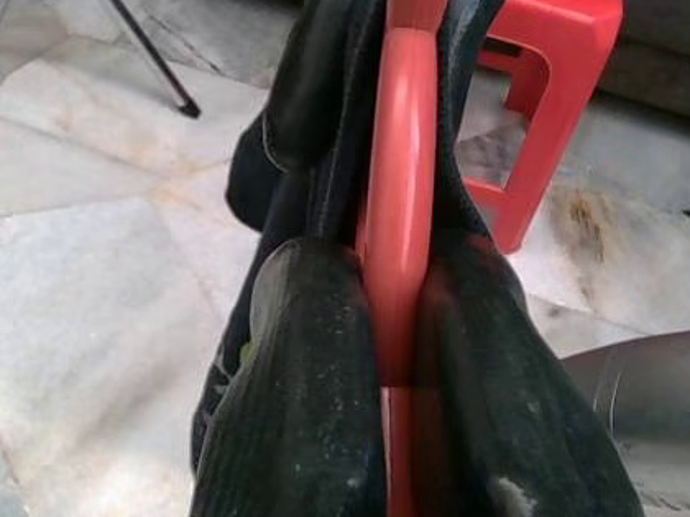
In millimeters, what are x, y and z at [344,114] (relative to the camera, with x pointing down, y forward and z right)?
(-23, 106, 0)

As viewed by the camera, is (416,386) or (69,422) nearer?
(416,386)

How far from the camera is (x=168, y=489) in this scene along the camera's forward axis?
0.84m

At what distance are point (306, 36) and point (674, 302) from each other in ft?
3.88

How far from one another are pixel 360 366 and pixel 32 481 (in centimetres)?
88.8

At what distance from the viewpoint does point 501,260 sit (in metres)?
0.09

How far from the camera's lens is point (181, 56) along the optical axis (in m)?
1.23

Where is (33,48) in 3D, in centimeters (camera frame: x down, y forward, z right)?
(-38.4, 117.9, -56.8)

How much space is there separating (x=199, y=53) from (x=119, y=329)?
22.75 inches

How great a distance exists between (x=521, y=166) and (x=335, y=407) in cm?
98.9

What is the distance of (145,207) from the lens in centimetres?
104.5

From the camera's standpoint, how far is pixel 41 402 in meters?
0.87

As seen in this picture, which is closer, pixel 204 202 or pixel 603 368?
pixel 603 368

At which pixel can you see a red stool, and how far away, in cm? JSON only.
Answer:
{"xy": [551, 82], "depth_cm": 88.9}

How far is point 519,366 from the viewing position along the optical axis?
2.55 inches

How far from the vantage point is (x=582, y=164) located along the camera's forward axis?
50.20 inches

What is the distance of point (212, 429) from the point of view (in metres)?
0.07

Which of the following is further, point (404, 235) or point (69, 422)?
point (69, 422)
